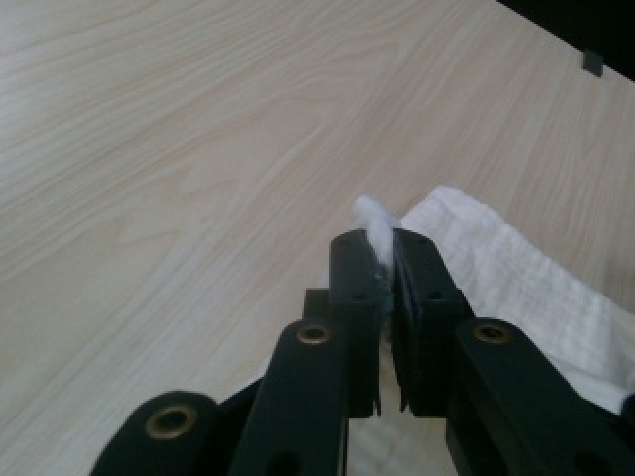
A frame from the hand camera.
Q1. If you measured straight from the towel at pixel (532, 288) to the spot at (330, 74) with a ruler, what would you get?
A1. ~18.4 cm

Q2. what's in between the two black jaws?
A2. a bit of white cloth

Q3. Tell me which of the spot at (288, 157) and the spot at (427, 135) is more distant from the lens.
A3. The spot at (427, 135)

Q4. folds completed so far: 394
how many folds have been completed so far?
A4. 394 folds have been completed so far.

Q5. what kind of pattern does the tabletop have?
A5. light wood grain

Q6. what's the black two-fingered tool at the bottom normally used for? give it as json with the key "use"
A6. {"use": "gripping and picking things up"}

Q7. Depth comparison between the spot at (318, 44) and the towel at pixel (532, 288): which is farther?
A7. The spot at (318, 44)

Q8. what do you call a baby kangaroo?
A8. a joey

